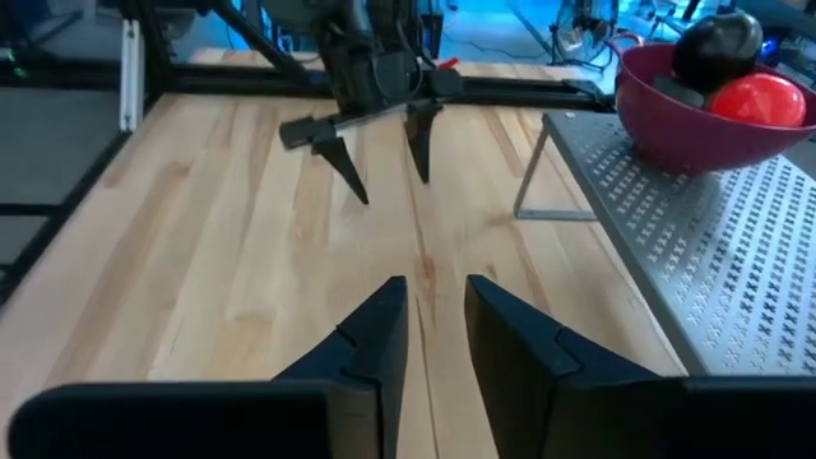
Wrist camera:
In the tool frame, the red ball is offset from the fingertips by twenty-four centimetres to the right, four centimetres up and twenty-one centimetres forward.
